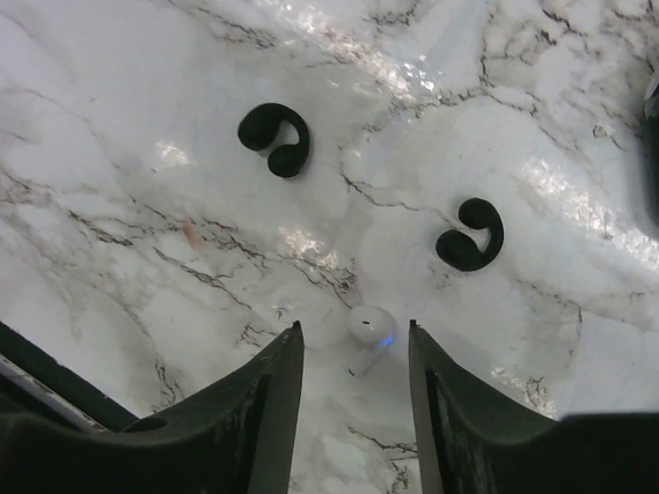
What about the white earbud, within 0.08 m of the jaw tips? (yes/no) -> Yes
